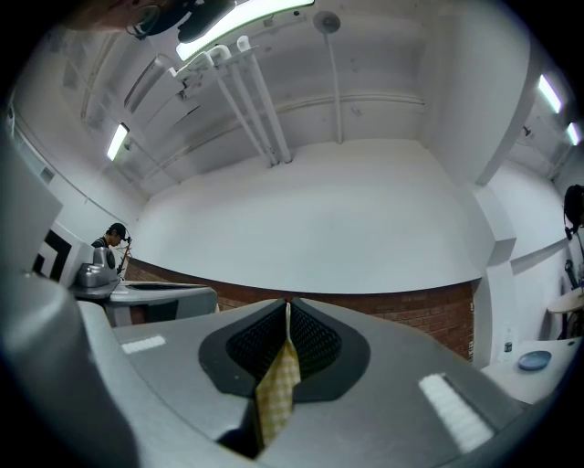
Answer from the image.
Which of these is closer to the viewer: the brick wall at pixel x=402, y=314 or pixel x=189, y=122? Going with the brick wall at pixel x=402, y=314.
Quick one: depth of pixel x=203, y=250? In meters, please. Somewhere near 1.262 m.
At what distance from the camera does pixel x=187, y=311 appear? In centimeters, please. Around 10.1 cm.
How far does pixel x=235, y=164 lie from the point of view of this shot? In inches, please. 73.1 in or so.
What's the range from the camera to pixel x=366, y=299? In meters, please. Looks like 0.836 m.
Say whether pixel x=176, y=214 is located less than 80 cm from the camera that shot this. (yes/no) no
